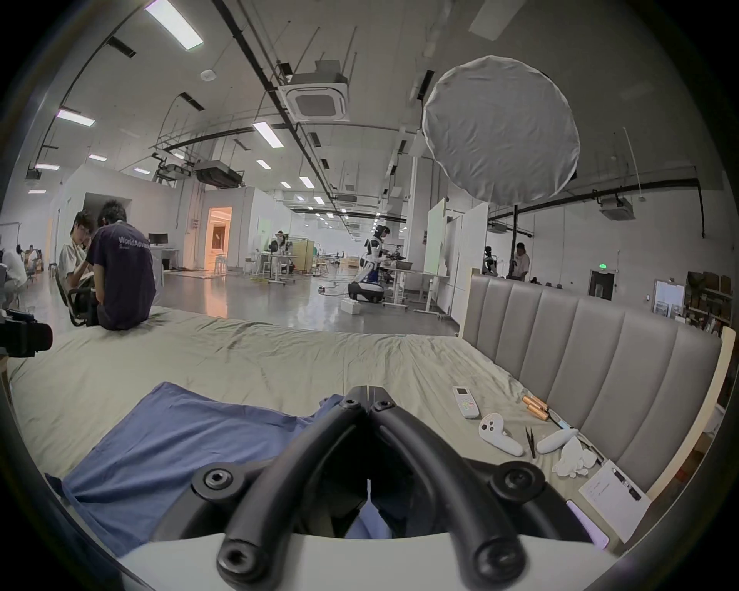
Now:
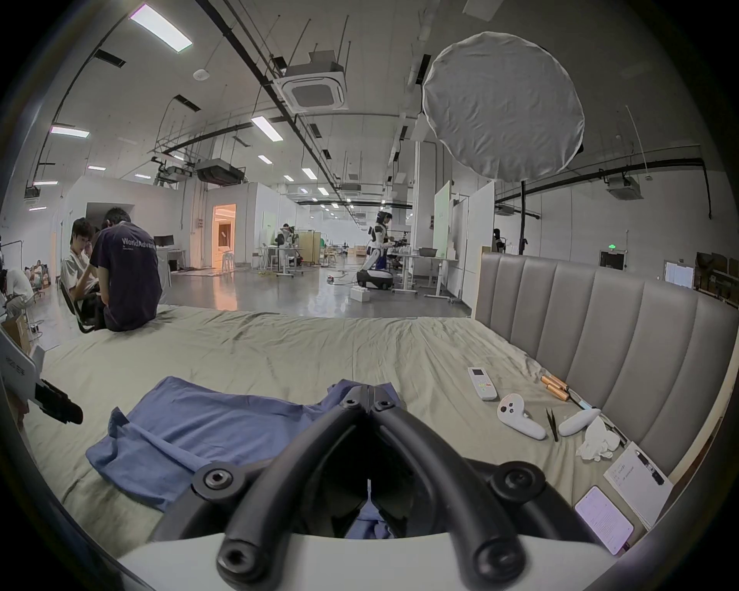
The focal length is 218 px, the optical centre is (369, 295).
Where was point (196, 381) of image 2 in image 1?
[192, 388]
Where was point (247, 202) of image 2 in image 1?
[243, 206]
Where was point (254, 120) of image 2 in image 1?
[256, 125]
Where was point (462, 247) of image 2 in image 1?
[453, 264]
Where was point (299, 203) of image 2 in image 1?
[294, 210]
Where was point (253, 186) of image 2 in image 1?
[250, 190]
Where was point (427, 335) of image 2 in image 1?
[414, 353]
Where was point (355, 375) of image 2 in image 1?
[345, 389]
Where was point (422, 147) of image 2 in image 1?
[419, 162]
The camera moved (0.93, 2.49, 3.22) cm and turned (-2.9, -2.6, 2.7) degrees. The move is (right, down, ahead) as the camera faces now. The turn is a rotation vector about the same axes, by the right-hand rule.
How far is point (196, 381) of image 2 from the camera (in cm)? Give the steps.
Match in image 1: (192, 388)
Lens distortion: too large to triangulate
Estimated depth ~ 41.3 cm
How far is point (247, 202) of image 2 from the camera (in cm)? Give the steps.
Match in image 1: (243, 206)
Lens distortion: too large to triangulate
Estimated depth ~ 598.5 cm
